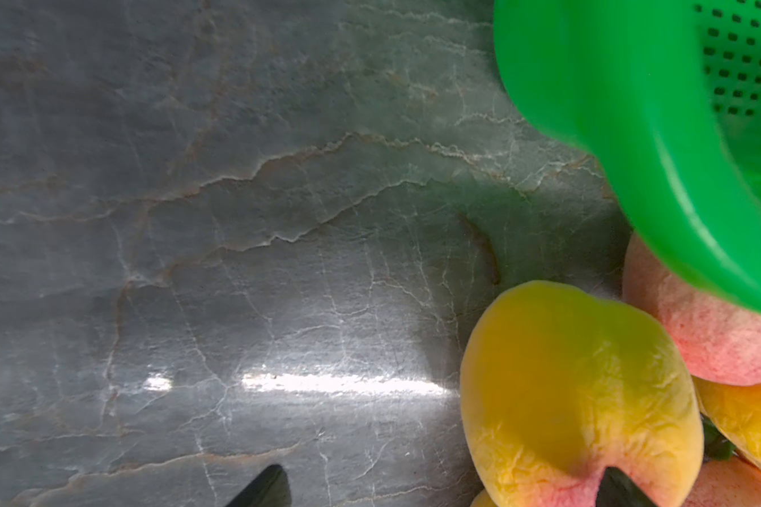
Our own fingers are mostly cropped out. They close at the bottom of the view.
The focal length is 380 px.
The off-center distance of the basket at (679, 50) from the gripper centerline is 29 mm right.
